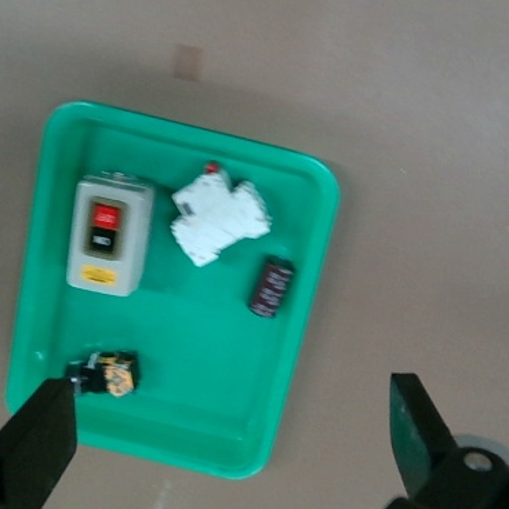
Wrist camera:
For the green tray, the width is 265 mm.
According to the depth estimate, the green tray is 533 mm from the camera.
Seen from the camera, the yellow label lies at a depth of 464 mm.
